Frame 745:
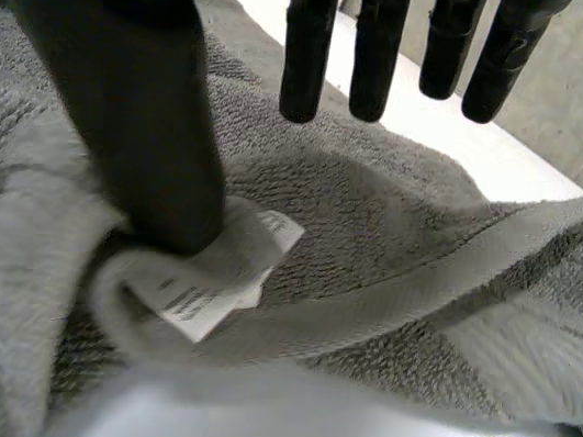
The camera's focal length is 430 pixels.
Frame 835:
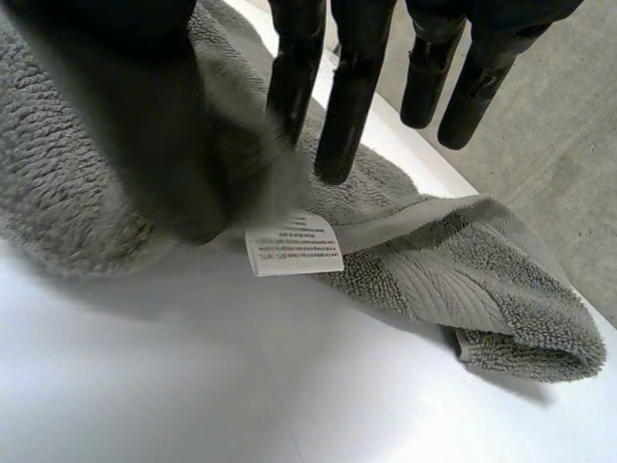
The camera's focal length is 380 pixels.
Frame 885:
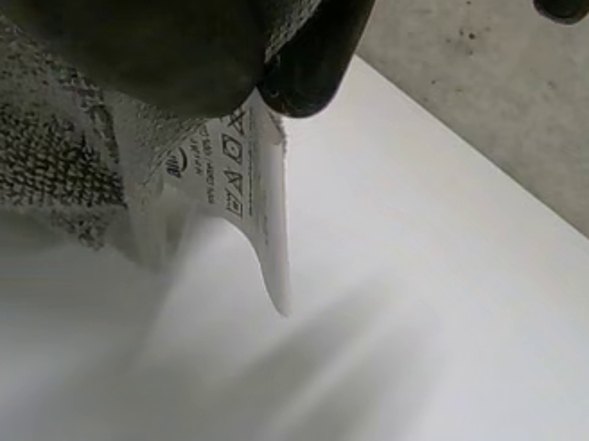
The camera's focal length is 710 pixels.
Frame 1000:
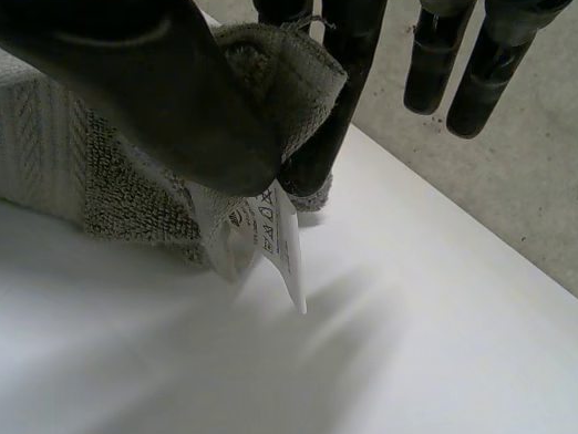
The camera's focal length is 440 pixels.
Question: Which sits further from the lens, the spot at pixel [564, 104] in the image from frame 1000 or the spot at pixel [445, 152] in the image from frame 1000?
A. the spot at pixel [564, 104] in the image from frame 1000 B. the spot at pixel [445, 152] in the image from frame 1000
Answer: B

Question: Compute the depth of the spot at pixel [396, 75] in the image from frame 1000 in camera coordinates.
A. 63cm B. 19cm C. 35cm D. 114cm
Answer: A

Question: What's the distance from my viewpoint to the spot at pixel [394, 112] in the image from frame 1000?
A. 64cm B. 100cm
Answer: A

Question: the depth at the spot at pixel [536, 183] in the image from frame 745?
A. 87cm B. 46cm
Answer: B

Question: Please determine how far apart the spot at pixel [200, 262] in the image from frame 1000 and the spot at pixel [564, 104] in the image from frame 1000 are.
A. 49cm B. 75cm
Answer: A

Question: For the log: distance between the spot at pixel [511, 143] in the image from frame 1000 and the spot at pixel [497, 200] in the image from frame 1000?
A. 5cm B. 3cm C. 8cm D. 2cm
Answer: C

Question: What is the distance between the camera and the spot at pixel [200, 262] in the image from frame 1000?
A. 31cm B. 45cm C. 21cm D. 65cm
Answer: A

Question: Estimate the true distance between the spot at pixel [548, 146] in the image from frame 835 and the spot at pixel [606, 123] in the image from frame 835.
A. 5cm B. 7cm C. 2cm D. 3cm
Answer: B

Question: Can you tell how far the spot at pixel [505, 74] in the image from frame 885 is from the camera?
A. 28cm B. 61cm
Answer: B

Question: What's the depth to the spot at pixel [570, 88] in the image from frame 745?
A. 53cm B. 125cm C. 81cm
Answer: A

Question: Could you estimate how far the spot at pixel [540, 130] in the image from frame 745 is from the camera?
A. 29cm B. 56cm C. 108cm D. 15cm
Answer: B

